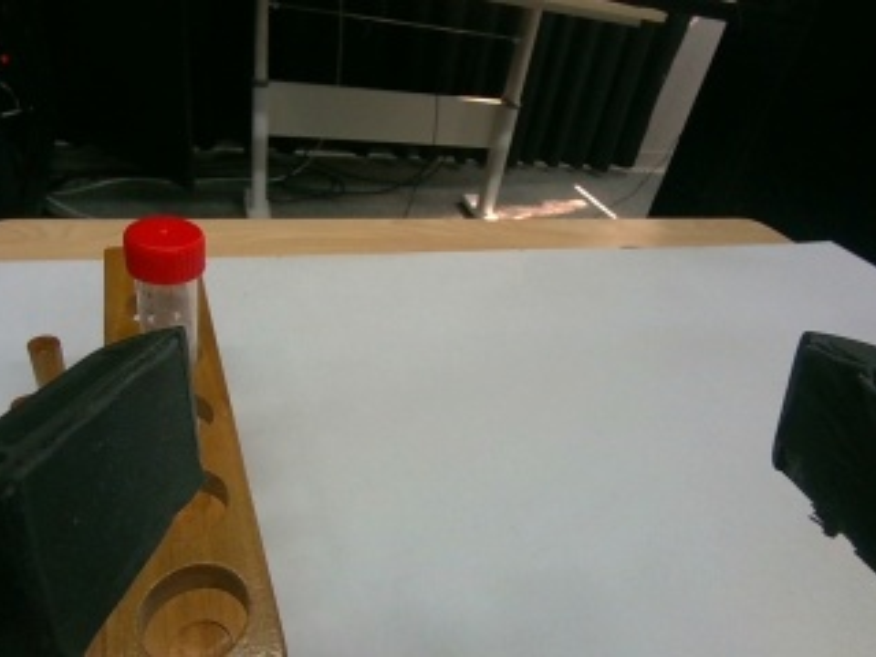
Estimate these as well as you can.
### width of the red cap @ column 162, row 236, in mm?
About 20 millimeters.

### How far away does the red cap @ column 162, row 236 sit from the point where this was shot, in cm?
Around 16.1 centimeters.

